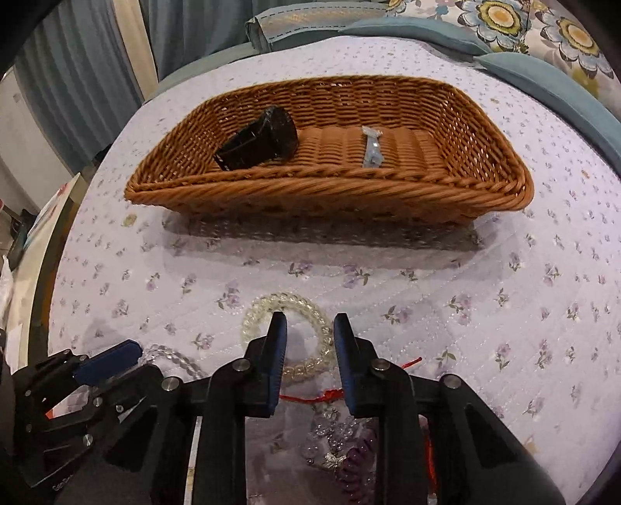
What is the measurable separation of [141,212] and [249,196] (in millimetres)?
186

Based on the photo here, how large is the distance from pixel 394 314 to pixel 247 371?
0.087 meters

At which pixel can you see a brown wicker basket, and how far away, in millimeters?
(349, 194), 102 millimeters

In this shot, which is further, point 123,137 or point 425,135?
point 123,137

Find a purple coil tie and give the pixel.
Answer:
(355,458)

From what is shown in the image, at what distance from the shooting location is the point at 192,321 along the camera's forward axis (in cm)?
13.9

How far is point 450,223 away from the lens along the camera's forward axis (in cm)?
14.0

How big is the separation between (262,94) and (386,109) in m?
0.138

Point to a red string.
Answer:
(331, 394)

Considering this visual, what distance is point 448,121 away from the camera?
0.176 m

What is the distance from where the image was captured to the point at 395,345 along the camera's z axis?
11.7 cm

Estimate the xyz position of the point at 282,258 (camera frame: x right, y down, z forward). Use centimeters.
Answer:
(-1.8, 0.0, 15.8)

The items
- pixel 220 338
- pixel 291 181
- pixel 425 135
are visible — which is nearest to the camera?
pixel 291 181

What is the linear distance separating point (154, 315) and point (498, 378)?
0.744 feet

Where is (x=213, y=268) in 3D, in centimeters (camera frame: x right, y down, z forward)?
(-6.8, 0.7, 15.9)

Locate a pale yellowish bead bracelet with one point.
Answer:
(272, 305)

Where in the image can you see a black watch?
(260, 142)

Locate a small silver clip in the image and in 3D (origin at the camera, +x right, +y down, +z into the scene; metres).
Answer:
(372,147), at (0.050, -0.089, 0.171)

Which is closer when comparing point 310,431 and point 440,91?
point 310,431

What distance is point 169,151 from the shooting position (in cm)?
18.0

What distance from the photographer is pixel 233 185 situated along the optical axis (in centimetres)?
11.3

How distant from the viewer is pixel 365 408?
0.212 ft

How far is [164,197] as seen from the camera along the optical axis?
0.125 meters
